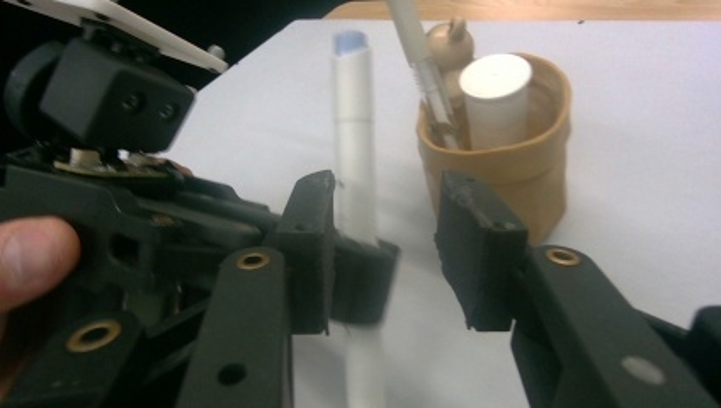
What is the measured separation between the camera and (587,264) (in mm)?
71

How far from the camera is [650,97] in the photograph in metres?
0.244

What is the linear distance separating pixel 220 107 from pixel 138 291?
1.242ft

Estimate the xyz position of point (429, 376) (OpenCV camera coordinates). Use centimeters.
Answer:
(3.2, 8.0, 17.0)

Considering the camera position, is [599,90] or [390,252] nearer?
[390,252]

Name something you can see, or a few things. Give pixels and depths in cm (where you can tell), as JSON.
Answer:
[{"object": "marker", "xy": [352, 143]}, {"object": "thin pen", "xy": [420, 70], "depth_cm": 17.0}, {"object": "tan cup", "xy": [512, 162], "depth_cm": 14.7}, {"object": "white cylinder", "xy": [495, 94], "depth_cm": 13.8}]

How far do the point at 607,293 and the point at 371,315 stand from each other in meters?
0.064

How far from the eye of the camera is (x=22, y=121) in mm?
115

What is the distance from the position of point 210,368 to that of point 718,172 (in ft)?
0.848

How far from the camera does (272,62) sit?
0.478 meters

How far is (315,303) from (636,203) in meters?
0.201

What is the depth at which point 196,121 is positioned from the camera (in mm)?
425

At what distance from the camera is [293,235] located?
0.236 ft

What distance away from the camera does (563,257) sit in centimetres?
7.4

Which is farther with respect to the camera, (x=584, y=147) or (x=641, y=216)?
(x=584, y=147)

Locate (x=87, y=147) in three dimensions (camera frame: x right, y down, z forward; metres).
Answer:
(-0.093, -0.019, 0.125)

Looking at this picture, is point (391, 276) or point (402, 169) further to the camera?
point (402, 169)

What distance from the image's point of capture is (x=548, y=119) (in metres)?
0.182
